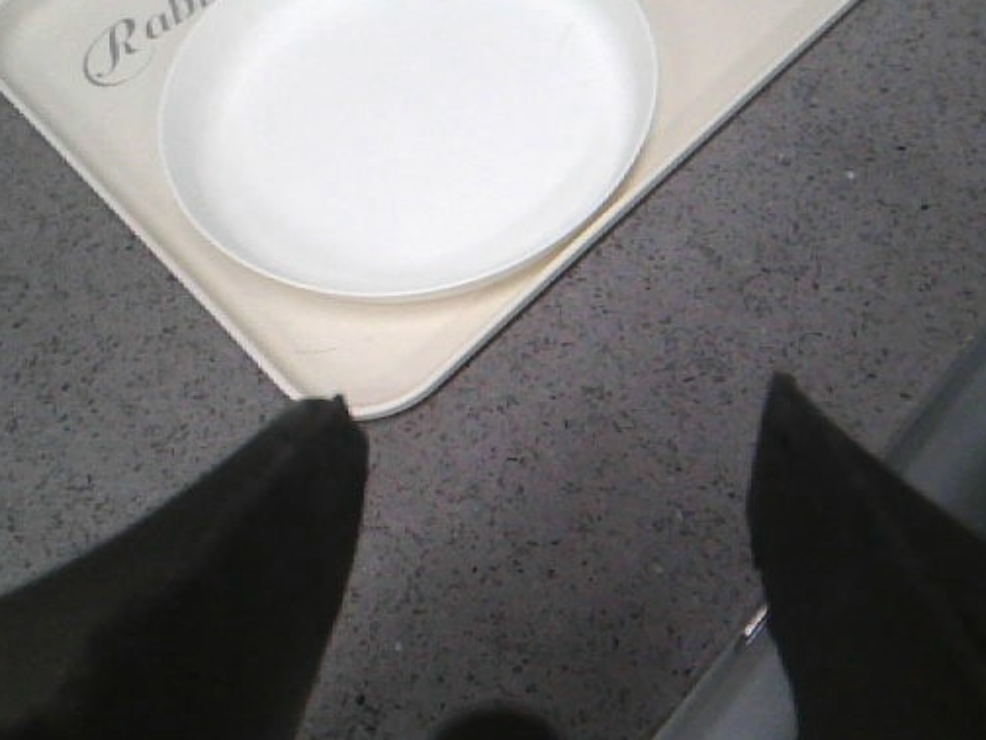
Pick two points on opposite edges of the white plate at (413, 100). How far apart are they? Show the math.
True size ≈ 18.2 cm
Opposite edges: (161, 105), (652, 105)
Size in pixels = 652 − 161 = 491 px
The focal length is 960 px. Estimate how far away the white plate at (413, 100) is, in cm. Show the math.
Depth = focal length × true size ÷ size in pixels = 960 × 18.2 ÷ 491 = 35.6 cm
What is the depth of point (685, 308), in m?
0.320
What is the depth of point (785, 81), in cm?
36.9
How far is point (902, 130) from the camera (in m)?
0.352
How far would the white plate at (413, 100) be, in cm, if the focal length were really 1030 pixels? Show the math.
Depth = focal length × true size ÷ size in pixels = 1030 × 18.2 ÷ 491 = 38.2 cm
